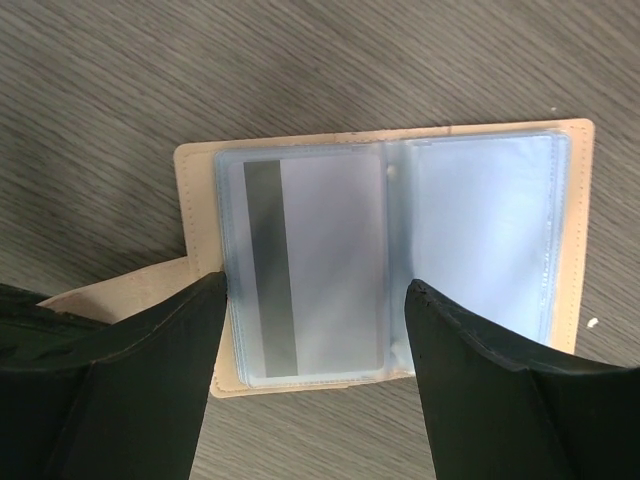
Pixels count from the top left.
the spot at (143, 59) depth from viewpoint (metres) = 0.136
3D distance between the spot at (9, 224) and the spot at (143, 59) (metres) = 0.080
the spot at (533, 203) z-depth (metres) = 0.155
